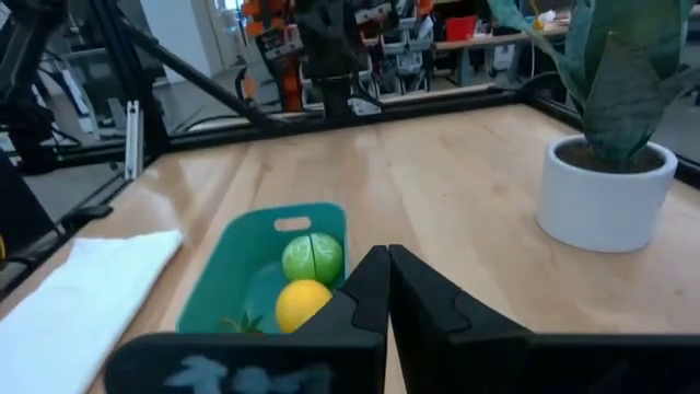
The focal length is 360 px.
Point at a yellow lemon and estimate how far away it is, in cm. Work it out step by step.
Pixel: (304, 296)
Edges: (278, 323), (318, 282)
Apparent span = sqrt((318 - 278)**2 + (323 - 282)**2) = 57 px
True span ~ 3.6 cm
Depth = focal length * true span / apparent span = 360 * 3.6 / 57 = 22.7 cm
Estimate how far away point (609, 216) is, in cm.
28.0
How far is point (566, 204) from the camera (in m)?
0.300
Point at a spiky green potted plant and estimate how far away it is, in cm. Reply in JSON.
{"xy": [608, 171], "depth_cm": 26.1}
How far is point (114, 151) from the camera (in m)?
0.651
